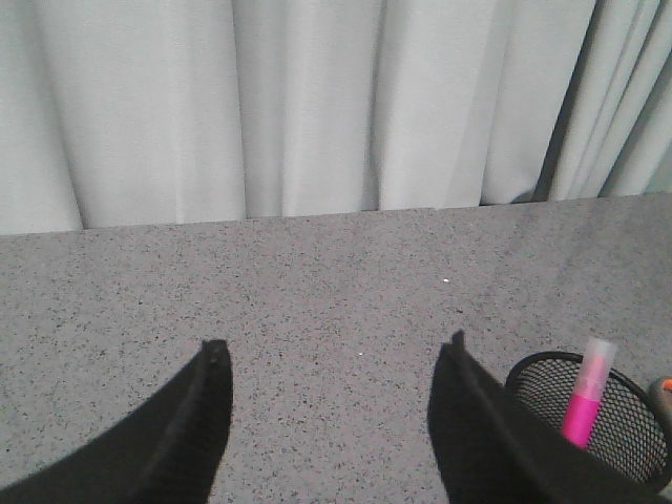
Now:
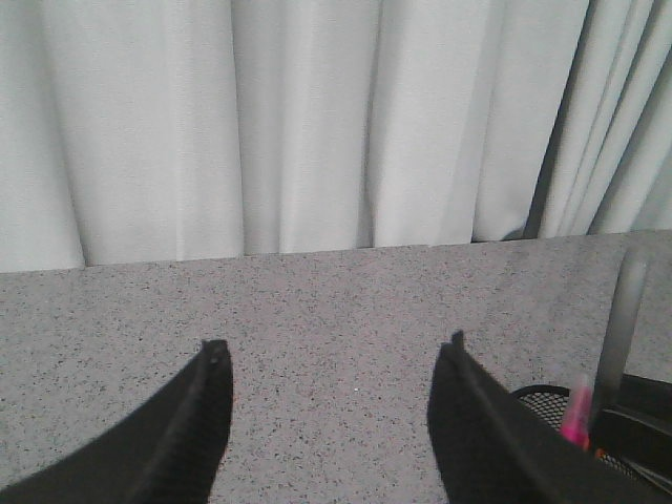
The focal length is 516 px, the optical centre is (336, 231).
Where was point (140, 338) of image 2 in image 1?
[140, 302]
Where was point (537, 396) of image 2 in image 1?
[548, 362]
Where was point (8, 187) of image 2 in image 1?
[0, 146]
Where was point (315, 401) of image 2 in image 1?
[319, 366]
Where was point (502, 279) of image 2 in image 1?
[510, 243]
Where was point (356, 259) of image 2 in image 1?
[361, 223]
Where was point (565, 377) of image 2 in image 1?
[574, 342]
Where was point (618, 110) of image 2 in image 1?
[637, 66]
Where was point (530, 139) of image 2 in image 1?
[544, 96]
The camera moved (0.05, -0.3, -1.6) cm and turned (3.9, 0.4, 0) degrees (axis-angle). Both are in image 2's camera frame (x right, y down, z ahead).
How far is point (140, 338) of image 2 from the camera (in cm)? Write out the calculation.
Match in image 1: (140, 302)
Lens distortion: small
Without the rotation = (140, 302) rotated by (-3.9, -0.4, 0) degrees = (134, 338)
Disparity in x = 134 - 140 = -6 px, too small to triangulate
Depth ~ 44.7 cm
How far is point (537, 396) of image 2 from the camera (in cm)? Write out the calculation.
Match in image 1: (548, 362)
Lens distortion: small
Without the rotation = (548, 362) rotated by (-3.9, -0.4, 0) degrees = (548, 400)
Disparity in x = 548 - 537 = 11 px
Pixels from centre = 548 - 336 = 212 px
Depth = (focal length * move right - pixels from centre * move ahead) / disparity = (516 * 0.05 - 212 * (-1.6)) / 11 = (25.8 - (-339.2)) / 11 = 365 / 11 = 33.2 cm
